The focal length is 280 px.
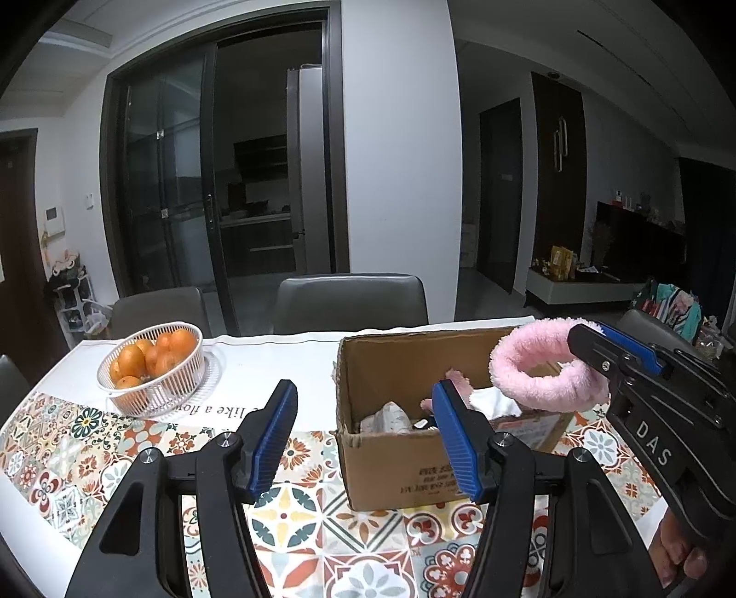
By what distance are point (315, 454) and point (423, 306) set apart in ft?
1.429

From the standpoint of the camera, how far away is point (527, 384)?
15.0cm

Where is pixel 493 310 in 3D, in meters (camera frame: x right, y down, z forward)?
(1.169, -0.025, 2.382)

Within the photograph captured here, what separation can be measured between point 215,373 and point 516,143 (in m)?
3.024

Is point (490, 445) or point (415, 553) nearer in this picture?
point (490, 445)

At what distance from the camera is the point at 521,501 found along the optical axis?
5.1 cm

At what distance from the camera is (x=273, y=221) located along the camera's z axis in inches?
119.68

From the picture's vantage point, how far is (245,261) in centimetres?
316.8

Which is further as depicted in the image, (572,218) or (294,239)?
(572,218)

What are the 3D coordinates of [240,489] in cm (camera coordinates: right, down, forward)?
(-3.4, 4.8, 6.1)

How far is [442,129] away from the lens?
113.9cm

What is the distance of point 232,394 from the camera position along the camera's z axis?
1.464 ft

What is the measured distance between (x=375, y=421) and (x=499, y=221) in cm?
314.2

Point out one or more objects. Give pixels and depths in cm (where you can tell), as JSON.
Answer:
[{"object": "table", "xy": [286, 364], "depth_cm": 53.6}, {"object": "white cloth", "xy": [497, 403], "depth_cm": 29.1}, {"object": "patterned tablecloth", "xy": [115, 472]}, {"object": "open cardboard box", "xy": [405, 455], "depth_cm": 20.6}, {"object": "fluffy pink ring", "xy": [542, 368]}]

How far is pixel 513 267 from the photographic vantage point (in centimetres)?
264.1

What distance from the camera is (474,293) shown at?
8.979 ft

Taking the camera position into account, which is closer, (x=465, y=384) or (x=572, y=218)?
(x=465, y=384)

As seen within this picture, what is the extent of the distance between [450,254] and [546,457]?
1.455 metres
